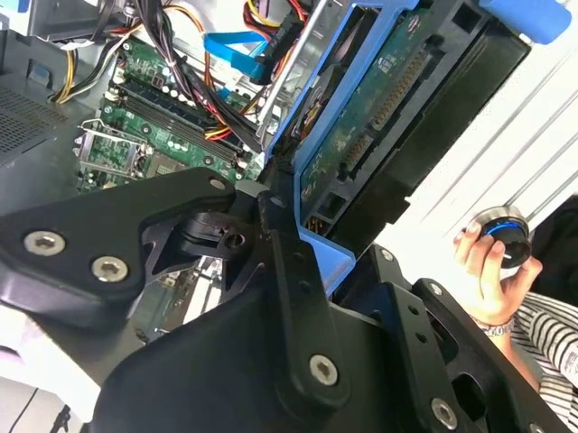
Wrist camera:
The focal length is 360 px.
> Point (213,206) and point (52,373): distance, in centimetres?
approximately 5.4 centimetres
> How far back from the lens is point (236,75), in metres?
approximately 0.327 metres
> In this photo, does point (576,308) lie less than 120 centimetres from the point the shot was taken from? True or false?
true
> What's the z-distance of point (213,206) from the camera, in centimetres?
approximately 10.2 centimetres
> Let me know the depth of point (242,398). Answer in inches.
approximately 2.3 inches
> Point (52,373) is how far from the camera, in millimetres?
approximately 61 millimetres
